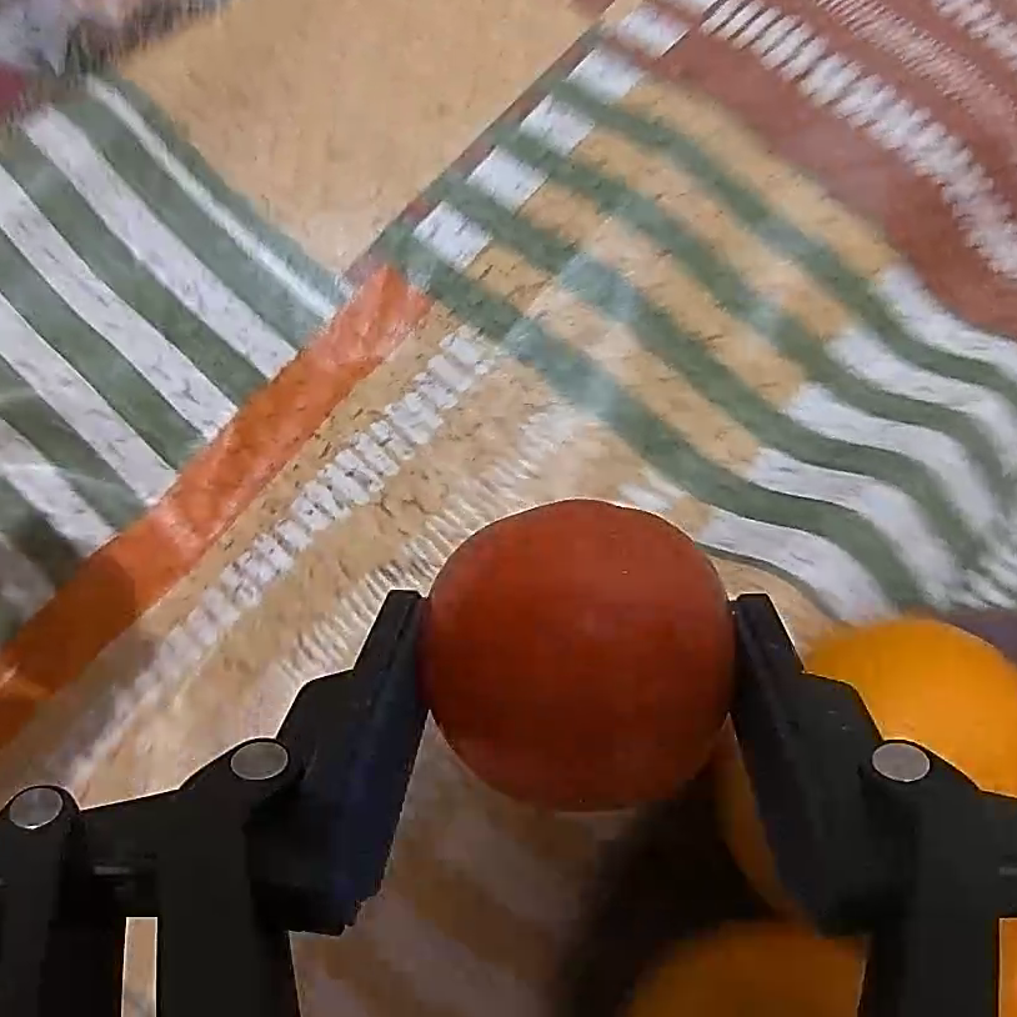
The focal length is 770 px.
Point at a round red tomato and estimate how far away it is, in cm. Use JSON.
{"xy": [577, 654], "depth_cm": 9.4}
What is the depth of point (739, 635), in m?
0.102
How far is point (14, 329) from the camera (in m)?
0.179
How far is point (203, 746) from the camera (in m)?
0.157
